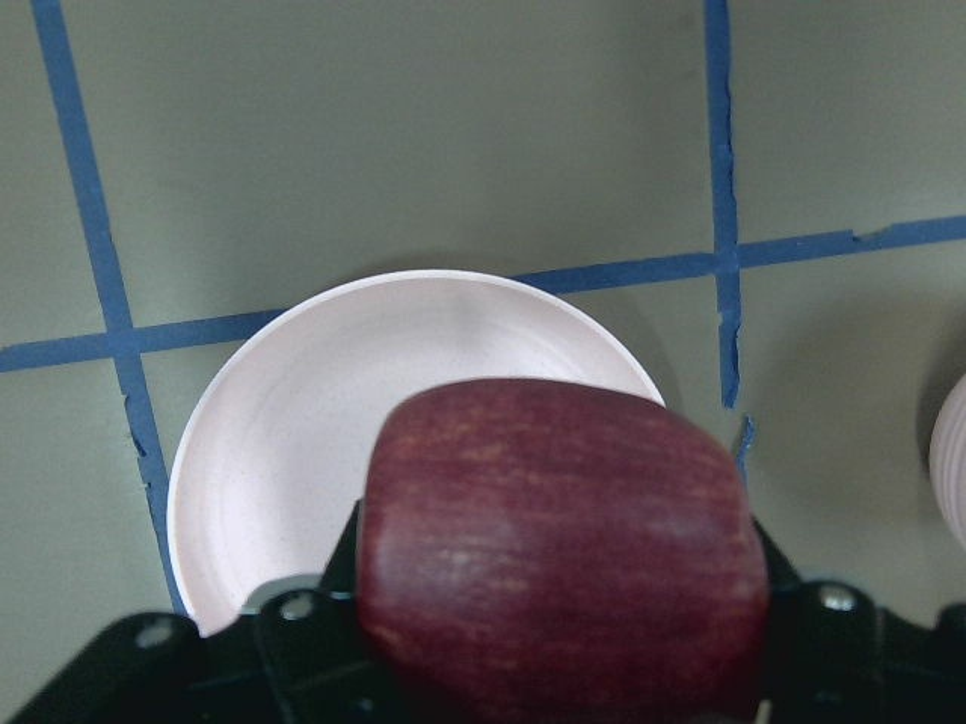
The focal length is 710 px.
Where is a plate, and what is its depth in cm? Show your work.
Position in the image: (304, 438)
Endpoints: (167, 513), (573, 306)
Apparent span = sqrt((573 - 167)**2 + (513 - 306)**2) = 456 px
Real span ~ 16.8 cm
Distance = focal length * real span / apparent span = 710 * 16.8 / 456 = 26.2 cm
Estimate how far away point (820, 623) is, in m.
0.101
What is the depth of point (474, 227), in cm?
27.7
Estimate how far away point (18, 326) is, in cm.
26.8
